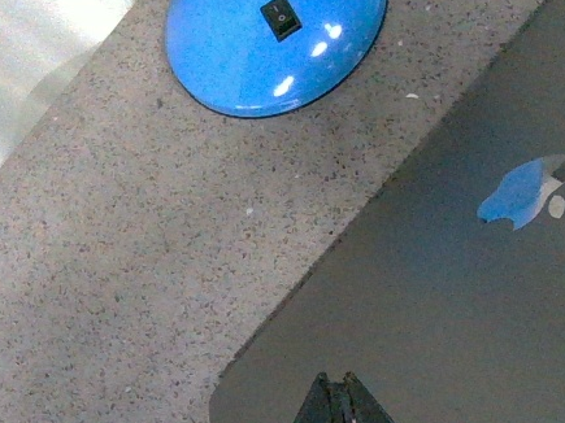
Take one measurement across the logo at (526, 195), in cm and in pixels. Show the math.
Actual size ≈ 2.6 cm
Opposite edges: (519, 166), (533, 218)
Size in the image = √((533 - 519)² + (218 - 166)²) = 54 px
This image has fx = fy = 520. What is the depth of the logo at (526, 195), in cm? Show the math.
Depth = focal length × actual size / size in the image = 520 × 2.6 / 54 = 25.0 cm
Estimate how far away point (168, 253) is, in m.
0.305
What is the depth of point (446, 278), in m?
0.242
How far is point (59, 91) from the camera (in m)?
0.371
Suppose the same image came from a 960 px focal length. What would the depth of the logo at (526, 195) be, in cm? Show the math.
Depth = focal length × actual size / size in the image = 960 × 2.6 / 54 = 46.2 cm
